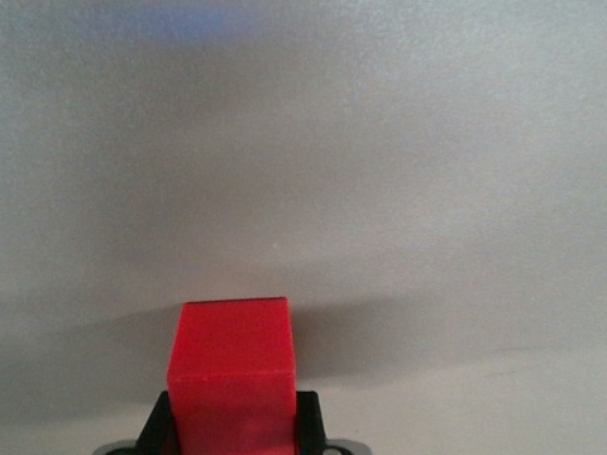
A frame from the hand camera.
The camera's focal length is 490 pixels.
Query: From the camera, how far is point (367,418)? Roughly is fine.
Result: 191 mm
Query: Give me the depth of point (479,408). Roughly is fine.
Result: 195 mm
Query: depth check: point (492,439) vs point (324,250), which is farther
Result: point (492,439)
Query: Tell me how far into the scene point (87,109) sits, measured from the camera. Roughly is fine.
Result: 128 mm
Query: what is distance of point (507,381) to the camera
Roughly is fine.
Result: 189 mm
